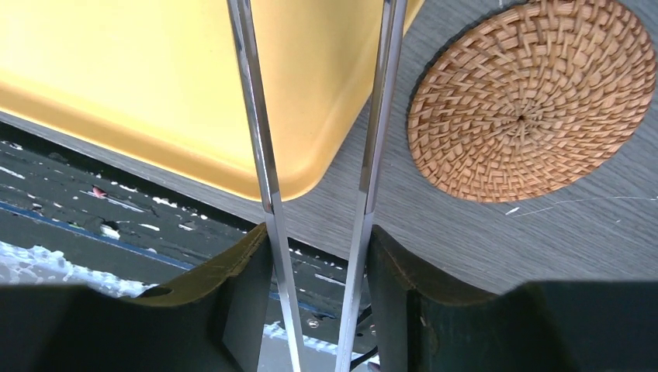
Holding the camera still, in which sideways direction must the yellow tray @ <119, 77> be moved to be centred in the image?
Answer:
right
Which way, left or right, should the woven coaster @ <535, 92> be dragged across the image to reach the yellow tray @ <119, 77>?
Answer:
left
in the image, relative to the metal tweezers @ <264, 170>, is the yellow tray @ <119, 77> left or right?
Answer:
left
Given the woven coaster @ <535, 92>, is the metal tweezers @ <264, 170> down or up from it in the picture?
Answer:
down
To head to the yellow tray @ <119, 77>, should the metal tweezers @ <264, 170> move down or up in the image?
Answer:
up
